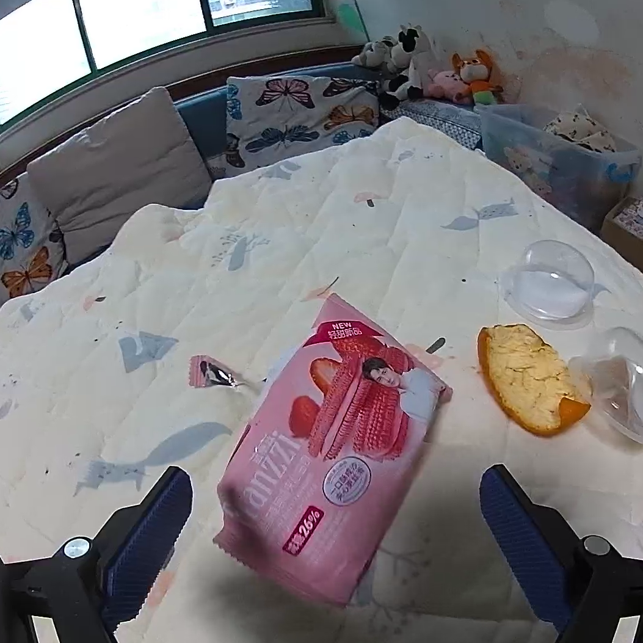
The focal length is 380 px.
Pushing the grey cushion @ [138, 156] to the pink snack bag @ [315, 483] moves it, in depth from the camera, closer
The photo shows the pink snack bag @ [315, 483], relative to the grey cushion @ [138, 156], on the right.
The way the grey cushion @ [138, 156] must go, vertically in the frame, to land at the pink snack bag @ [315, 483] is down.
